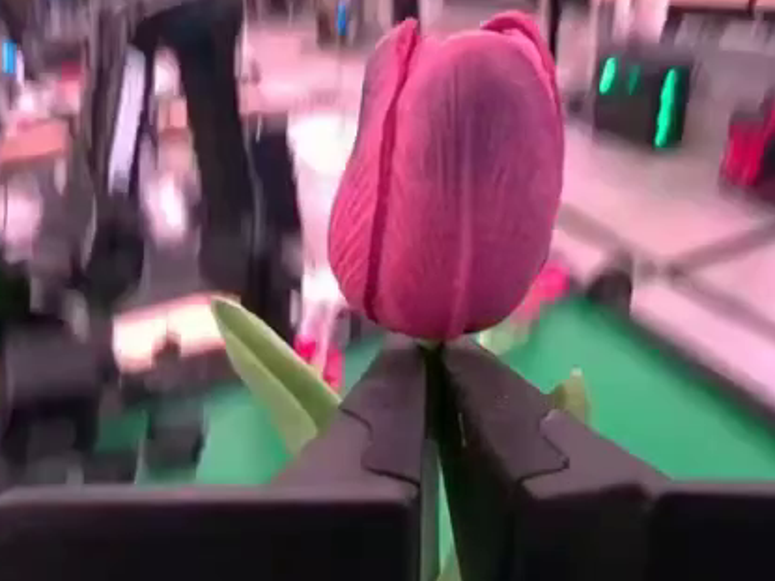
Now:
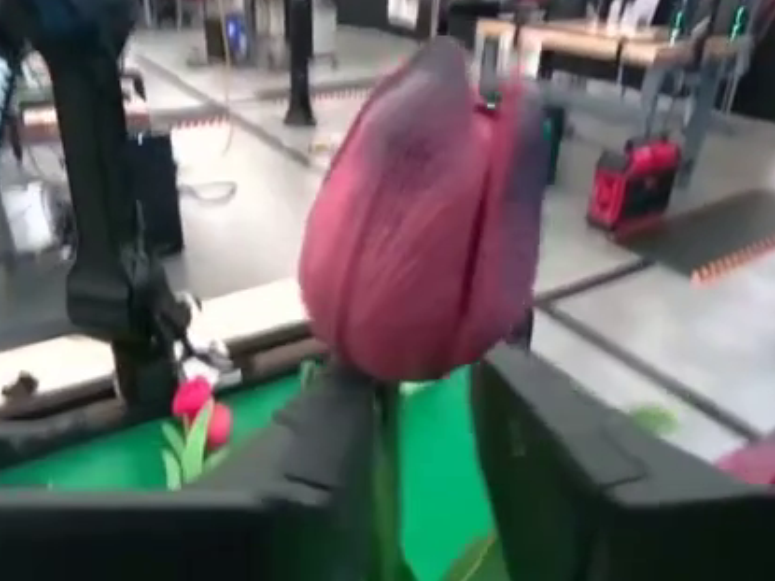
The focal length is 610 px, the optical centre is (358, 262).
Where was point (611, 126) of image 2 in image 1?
[750, 76]
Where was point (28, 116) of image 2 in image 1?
[162, 123]
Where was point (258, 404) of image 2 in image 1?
[366, 357]
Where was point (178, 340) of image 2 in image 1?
[293, 301]
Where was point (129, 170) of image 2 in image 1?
[247, 156]
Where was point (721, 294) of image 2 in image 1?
out of view
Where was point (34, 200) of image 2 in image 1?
[170, 194]
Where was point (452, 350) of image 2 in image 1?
moved
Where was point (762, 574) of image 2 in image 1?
on the gripper
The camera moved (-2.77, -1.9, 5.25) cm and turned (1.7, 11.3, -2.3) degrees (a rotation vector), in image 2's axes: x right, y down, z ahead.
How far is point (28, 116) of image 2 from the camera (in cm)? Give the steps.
Same point in image 1: (162, 123)
Lens distortion: small
With the camera's turn undone = (162, 123) rotated by (-1.7, -11.3, 2.3) degrees = (26, 120)
Disparity in y = 120 − 116 = 4 px, too small to triangulate
Depth ≈ 160.0 cm
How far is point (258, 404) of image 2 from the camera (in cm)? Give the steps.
Same point in image 1: (366, 357)
Lens distortion: small
With the camera's turn undone = (366, 357) rotated by (-1.7, -11.3, 2.3) degrees = (240, 375)
Disparity in y = 375 − 404 = -29 px
Pixels from centre = 375 − 262 = 113 px
Depth = (focal length × move down − pixels from centre × move ahead) / disparity = (610 × (-1.9) − 113 × 5.25) / (-29) = (-1159 − 593.25) / (-29) = -1752.25 / (-29) = 60.4 cm
